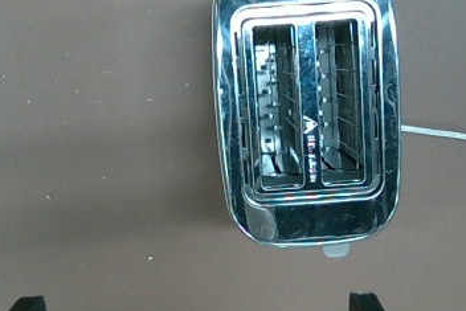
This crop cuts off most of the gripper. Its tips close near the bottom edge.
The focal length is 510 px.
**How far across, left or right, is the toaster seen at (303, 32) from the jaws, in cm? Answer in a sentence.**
To line the gripper up with the toaster seen at (303, 32), it needs to move 7.3 cm right.

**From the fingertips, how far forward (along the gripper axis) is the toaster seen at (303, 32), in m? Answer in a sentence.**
Projected onto the approach axis, the distance from the fingertips to the toaster seen at (303, 32) comes to 0.273 m.

